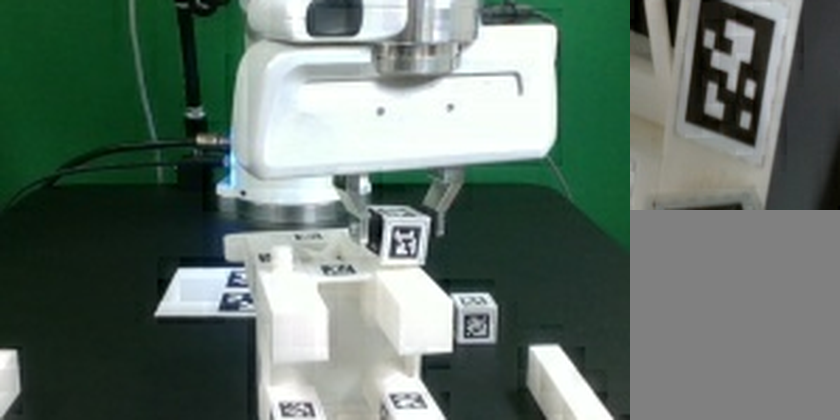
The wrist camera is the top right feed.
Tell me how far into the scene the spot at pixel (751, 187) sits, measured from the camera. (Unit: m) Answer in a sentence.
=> The camera is separated from the spot at pixel (751, 187) by 0.095 m.
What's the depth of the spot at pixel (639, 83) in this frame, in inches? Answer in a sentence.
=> Measured from the camera, the spot at pixel (639, 83) is 3.7 in away.
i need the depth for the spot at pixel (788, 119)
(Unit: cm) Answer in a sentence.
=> The spot at pixel (788, 119) has a depth from the camera of 20.2 cm.
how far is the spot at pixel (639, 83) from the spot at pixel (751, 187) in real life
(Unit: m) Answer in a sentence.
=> The distance from the spot at pixel (751, 187) to the spot at pixel (639, 83) is 0.036 m.
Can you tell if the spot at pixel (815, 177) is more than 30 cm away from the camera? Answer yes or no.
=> no
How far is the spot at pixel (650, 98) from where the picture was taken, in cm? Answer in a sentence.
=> The camera sees the spot at pixel (650, 98) at a depth of 9.5 cm.
